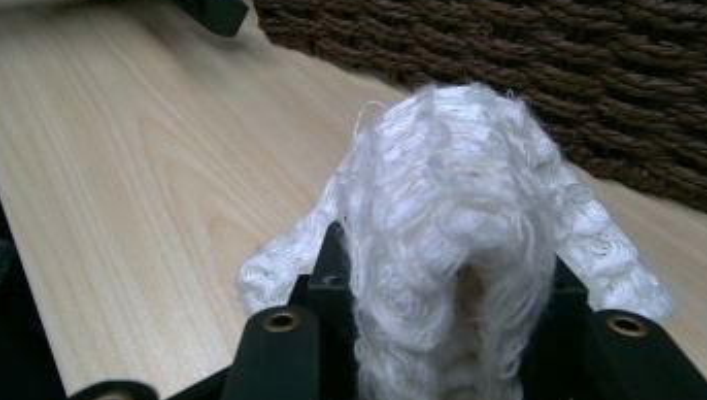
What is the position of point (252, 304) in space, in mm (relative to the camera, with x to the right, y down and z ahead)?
(-23, 24, 106)

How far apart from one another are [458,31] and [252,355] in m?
0.149

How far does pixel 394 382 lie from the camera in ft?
0.233

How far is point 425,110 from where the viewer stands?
3.42 inches

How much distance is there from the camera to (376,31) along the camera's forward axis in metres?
0.200

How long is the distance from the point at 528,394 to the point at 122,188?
18.6 centimetres

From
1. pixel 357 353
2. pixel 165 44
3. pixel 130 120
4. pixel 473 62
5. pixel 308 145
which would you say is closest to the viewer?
pixel 357 353

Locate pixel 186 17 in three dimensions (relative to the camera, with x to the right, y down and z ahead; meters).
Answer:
(-0.103, -0.113, 0.288)

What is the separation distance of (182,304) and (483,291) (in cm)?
12.6

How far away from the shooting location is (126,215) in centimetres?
19.1

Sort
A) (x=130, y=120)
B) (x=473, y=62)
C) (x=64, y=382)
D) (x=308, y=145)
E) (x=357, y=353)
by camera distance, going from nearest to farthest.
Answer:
(x=357, y=353), (x=64, y=382), (x=473, y=62), (x=308, y=145), (x=130, y=120)

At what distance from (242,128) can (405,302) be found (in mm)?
166

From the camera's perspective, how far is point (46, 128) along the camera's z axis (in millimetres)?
235

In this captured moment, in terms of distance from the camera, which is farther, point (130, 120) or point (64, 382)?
point (130, 120)

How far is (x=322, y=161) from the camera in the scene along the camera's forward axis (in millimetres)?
195

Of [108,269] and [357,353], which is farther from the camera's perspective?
[108,269]

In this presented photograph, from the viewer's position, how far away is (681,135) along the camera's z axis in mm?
139

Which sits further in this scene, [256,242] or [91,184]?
[91,184]

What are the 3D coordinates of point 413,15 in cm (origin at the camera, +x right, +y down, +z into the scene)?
(2.4, -7.3, 18.0)

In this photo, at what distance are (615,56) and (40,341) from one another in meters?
0.301

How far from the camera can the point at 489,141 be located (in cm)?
7.8

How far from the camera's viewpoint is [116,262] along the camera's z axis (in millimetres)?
177

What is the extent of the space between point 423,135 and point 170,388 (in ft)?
0.388
